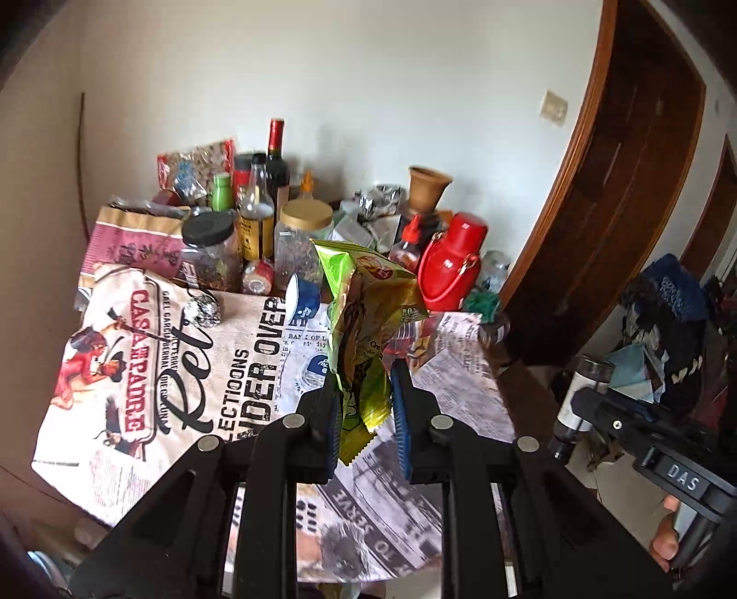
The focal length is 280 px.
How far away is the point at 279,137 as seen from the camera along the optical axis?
459 mm

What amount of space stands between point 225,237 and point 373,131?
17.53 inches

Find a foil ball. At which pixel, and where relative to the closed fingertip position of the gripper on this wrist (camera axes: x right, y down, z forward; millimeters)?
(204, 311), offset (-255, -12, 257)

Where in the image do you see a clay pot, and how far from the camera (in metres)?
(429, 189), 0.478 metres

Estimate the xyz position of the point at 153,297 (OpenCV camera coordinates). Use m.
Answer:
(-0.361, 0.001, 0.375)

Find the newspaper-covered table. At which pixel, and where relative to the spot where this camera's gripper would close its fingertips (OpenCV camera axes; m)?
(137,369), offset (-0.354, 0.076, 0.186)

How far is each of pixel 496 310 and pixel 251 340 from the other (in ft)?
2.311

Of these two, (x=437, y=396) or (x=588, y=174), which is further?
(x=588, y=174)

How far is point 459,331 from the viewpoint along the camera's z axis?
51.5 cm

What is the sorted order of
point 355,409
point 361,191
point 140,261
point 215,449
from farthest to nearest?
1. point 361,191
2. point 140,261
3. point 355,409
4. point 215,449

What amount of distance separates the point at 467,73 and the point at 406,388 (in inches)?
29.05

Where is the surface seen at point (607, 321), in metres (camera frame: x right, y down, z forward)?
(1.348, 0.139, 1.175)

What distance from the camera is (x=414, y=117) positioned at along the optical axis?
0.585m

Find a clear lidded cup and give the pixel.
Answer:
[315,369]

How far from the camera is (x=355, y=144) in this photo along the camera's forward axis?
0.628 m

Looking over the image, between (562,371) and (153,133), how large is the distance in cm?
209.3

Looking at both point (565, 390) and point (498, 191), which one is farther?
point (565, 390)

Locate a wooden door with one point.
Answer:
(622, 184)

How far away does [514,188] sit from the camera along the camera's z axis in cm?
72.0

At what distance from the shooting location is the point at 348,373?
3.91 inches

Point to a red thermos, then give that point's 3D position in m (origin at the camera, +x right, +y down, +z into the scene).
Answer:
(454, 258), at (0.141, -0.064, 0.452)

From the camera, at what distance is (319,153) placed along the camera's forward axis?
2.082ft

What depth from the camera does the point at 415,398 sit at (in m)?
0.090
